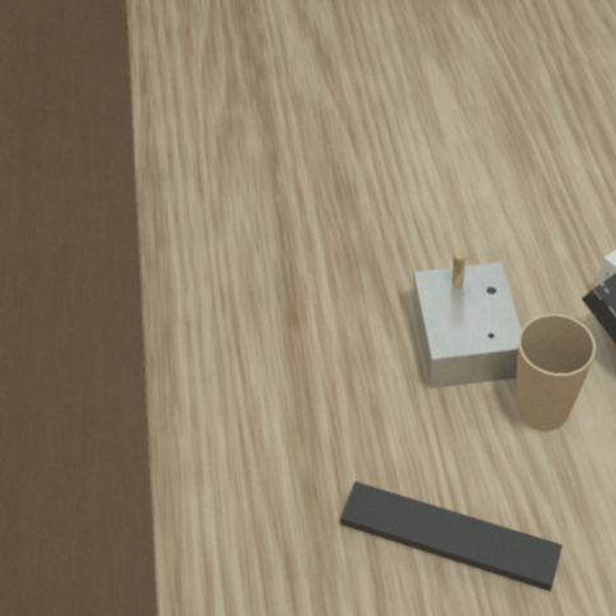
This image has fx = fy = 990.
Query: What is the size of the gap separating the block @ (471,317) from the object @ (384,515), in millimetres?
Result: 94
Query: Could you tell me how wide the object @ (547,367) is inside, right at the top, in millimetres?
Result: 47
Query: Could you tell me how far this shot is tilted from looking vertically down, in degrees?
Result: 38
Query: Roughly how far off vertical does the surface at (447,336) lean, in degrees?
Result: 90
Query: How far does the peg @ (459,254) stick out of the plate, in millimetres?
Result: 34
